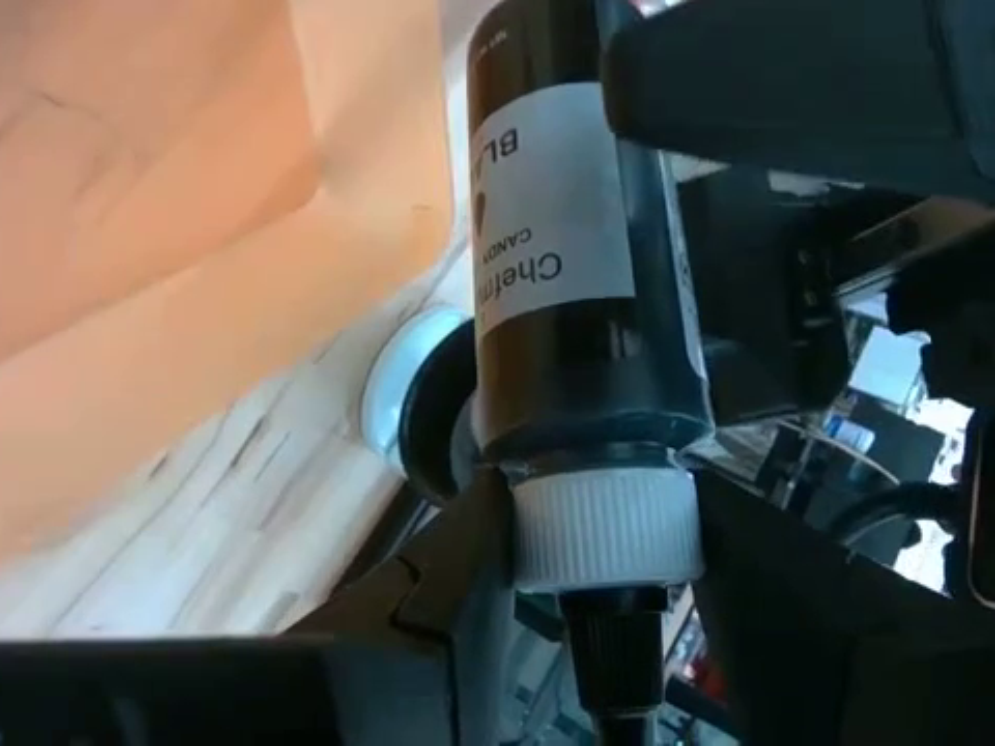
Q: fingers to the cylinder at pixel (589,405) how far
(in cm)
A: Around 1.9 centimetres to the cylinder at pixel (589,405).
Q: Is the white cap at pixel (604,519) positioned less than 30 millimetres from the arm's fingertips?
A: Yes
